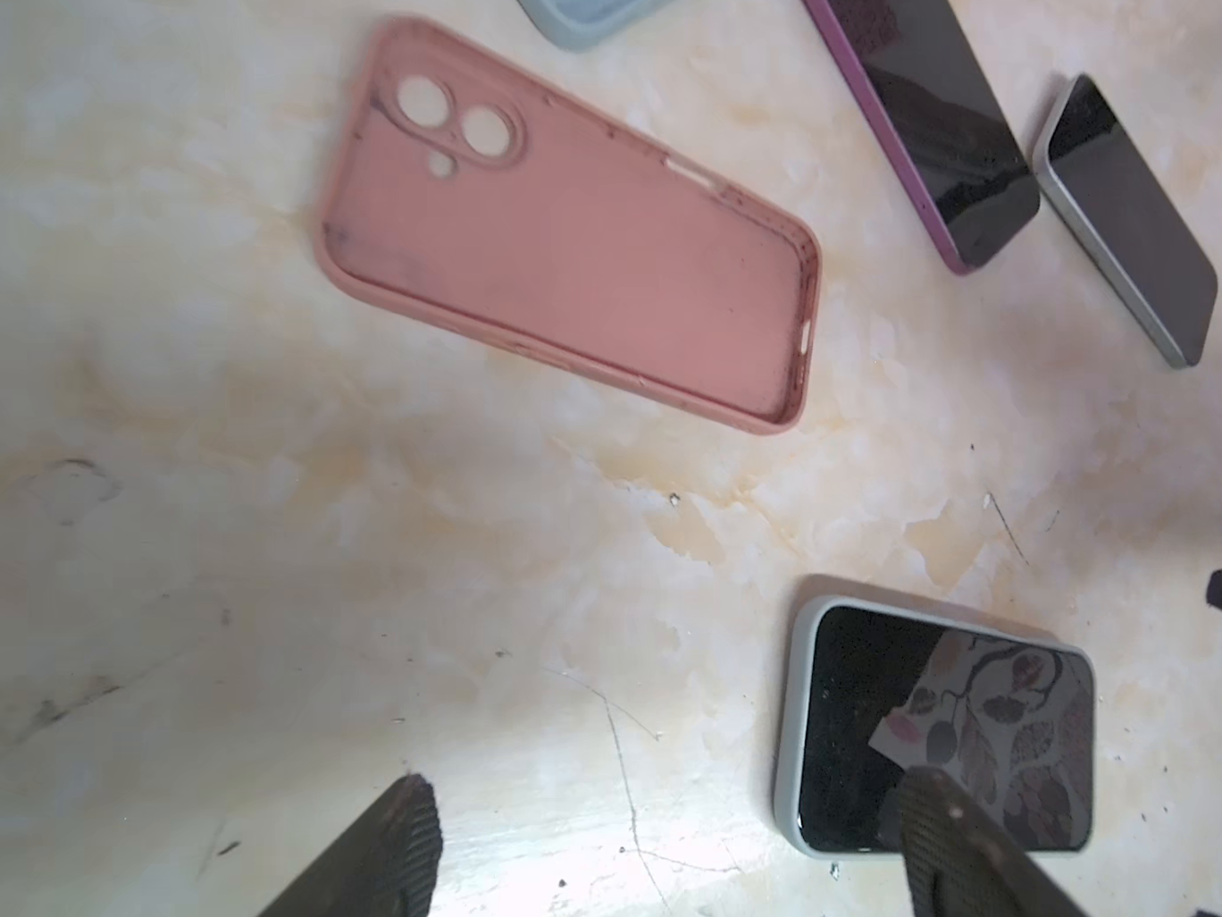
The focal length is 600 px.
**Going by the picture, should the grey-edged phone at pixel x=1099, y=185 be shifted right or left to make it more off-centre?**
right

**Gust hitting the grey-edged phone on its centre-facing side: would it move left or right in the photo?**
right

